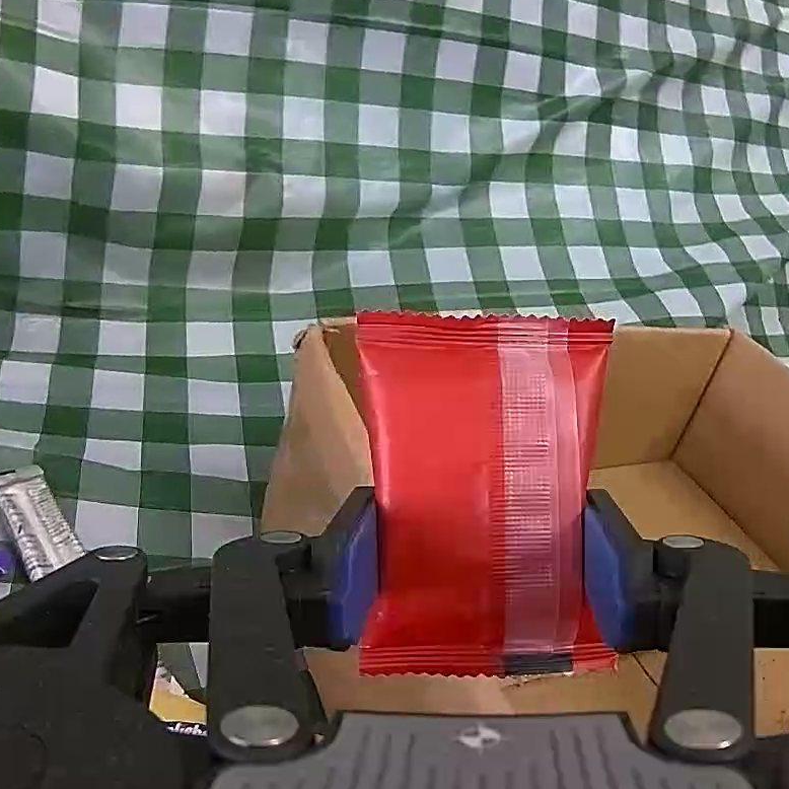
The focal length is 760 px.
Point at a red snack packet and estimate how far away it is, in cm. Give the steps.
Pixel: (465, 480)
Edges: (482, 675), (483, 315)
Size in pixels = √((483 - 482)² + (675 - 315)²) = 360 px
Physical size ≈ 7.2 cm
Distance = focal length × physical size / size in pixels = 760 × 7.2 / 360 = 15.2 cm
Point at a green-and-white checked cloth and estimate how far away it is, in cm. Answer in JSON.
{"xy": [303, 74], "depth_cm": 52.3}
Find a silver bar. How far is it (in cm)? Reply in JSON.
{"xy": [34, 520], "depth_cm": 31.3}
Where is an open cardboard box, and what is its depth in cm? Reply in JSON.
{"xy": [694, 449], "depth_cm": 48.9}
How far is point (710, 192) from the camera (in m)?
0.718
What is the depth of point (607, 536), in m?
0.117
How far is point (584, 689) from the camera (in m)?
0.299
